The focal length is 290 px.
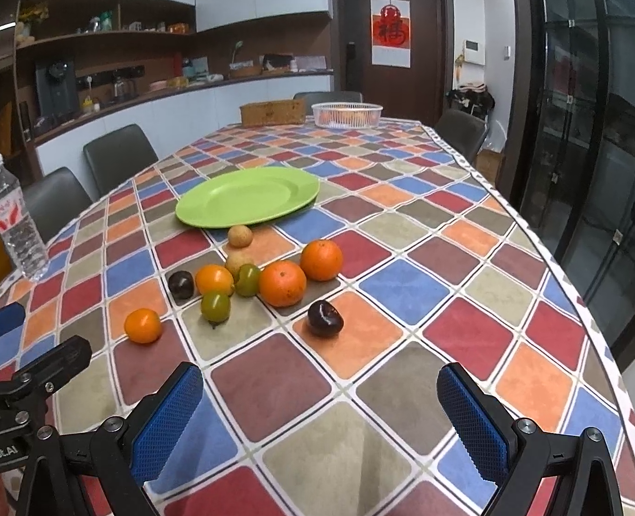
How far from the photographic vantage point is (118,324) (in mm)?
229

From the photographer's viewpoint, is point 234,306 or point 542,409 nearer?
point 542,409

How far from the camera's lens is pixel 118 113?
1.003 metres

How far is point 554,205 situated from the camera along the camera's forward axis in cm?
123.5

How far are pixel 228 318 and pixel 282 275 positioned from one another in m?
0.061

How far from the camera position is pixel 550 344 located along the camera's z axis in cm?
18.8

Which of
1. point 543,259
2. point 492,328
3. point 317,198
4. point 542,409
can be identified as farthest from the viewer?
point 317,198

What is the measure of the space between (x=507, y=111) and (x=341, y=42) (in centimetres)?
139.5

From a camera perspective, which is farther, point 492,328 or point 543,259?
point 543,259

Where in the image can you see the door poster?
(390, 32)

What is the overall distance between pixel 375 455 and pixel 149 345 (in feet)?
0.657

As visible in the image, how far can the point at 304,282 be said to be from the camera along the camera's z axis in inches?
9.41

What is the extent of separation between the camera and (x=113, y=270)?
0.303m

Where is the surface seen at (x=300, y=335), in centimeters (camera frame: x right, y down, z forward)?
(-1.4, 6.1, 22.0)

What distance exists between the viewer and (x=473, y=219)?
373 millimetres

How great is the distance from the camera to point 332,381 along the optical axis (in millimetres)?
185

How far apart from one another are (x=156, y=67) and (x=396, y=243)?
2414mm

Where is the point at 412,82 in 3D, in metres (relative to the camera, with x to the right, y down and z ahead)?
(0.818, -1.547, 2.062)
